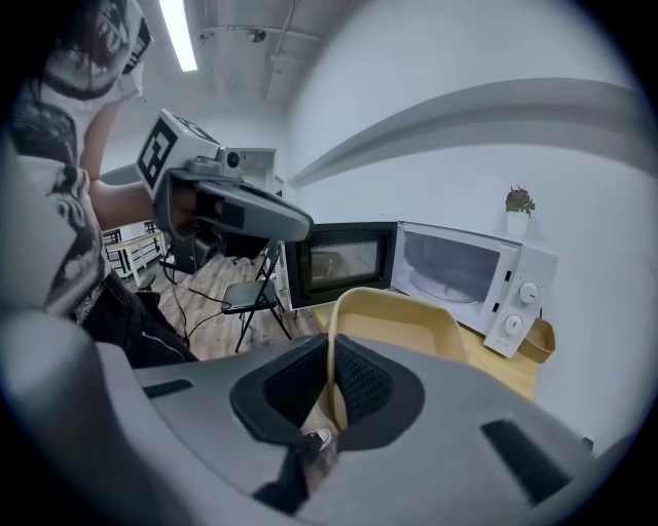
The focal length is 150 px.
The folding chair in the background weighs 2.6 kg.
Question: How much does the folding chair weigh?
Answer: 2.6 kg

Question: Which one is closer up, point (467, 210) or point (285, 161)?
Answer: That would be point (467, 210).

Question: Quick sanity check: the white microwave at pixel (473, 271) more than 0.33 m out from the camera?
Answer: Yep

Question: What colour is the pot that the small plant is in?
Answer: White

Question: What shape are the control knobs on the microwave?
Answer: Round

Question: From this vantage point, how far off is point (297, 282)?
Answer: 0.42 m or so.

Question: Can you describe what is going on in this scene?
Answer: A gripper in the foreground is holding the edge of a tan container in front of an open microwave on a wooden table. A person on the left is holding another gripper device with a black-and-white marker on it. Behind them are a folding chair, a wooden-look floor and pale walls.

